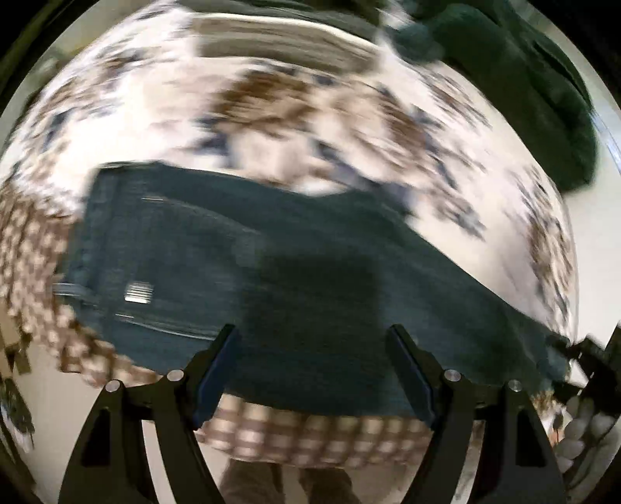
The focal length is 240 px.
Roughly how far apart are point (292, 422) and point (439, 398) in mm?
182

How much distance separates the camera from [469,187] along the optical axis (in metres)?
0.31

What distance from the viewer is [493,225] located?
0.30m

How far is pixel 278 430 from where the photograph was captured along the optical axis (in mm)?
189

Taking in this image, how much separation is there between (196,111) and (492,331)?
0.51 metres

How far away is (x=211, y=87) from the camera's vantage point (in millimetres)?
248

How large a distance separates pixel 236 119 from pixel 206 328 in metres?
0.24

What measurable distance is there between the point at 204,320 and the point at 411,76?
56.8 cm

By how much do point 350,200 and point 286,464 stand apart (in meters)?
0.30

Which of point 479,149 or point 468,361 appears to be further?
point 479,149

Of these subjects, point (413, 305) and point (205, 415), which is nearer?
point (205, 415)

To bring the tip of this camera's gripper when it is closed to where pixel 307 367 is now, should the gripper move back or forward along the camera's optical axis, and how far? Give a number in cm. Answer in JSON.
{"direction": "forward", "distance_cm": 6.5}

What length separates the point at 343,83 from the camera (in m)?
0.30

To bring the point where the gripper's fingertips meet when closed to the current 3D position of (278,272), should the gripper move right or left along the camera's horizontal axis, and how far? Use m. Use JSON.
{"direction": "left", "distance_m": 0.029}

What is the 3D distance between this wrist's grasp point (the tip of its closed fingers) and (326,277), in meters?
0.09

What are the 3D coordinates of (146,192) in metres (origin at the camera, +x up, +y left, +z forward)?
(0.065, 0.153, 0.173)

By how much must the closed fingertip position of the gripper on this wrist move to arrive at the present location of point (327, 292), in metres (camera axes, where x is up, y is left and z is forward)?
(0.009, -0.013, 0.081)

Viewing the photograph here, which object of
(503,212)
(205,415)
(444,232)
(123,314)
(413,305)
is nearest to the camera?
(205,415)

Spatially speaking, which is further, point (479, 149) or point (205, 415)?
point (479, 149)

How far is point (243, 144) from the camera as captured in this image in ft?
0.79

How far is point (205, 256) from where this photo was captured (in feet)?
0.60

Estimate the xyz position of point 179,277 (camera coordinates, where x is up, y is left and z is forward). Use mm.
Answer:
(-12, 112, 176)

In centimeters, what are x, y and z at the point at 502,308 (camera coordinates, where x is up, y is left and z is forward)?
(-6.8, -29.0, 27.4)

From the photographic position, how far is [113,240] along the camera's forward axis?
0.16 metres

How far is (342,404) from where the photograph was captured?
20.0 cm

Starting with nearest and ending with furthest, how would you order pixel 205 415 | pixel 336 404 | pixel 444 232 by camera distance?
pixel 205 415 < pixel 336 404 < pixel 444 232

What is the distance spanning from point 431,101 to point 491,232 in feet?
0.91
